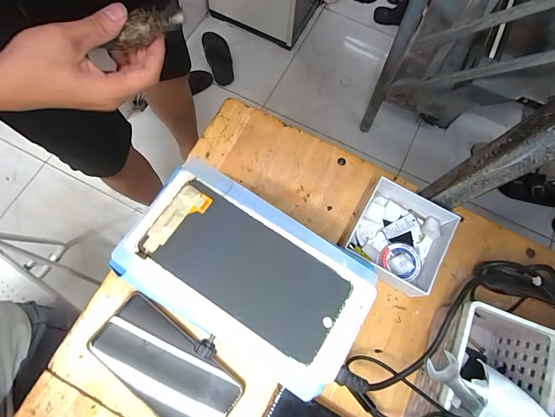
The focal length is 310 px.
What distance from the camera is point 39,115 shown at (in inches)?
21.84

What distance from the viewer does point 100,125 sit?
0.646 meters

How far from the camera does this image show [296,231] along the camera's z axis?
0.849ft

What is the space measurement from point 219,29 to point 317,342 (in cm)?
135.7

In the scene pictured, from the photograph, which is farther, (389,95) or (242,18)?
(242,18)

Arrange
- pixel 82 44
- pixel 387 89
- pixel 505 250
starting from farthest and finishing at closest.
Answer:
pixel 387 89, pixel 505 250, pixel 82 44

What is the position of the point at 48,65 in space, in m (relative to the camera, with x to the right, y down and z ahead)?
(-0.192, -0.120, 0.262)

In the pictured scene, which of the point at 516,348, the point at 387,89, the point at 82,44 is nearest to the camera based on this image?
the point at 82,44

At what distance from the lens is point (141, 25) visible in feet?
0.955

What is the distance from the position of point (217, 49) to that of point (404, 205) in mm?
1162

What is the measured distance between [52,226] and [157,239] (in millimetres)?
1049

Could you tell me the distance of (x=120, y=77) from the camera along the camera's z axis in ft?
0.960

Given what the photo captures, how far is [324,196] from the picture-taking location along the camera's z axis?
0.410 metres

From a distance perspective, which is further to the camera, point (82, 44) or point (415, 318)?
point (415, 318)

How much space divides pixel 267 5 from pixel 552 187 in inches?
47.75

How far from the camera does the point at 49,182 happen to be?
3.613 feet

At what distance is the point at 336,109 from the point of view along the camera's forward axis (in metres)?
1.316

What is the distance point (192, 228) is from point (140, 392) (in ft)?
0.689

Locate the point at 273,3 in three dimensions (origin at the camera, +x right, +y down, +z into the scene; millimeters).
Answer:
(-15, -747, 1137)

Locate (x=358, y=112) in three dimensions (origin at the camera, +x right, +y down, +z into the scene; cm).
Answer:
(34.5, -40.9, 132.9)

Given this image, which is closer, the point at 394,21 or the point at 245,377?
the point at 245,377

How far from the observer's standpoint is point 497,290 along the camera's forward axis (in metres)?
0.373

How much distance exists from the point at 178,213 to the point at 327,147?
0.806 ft
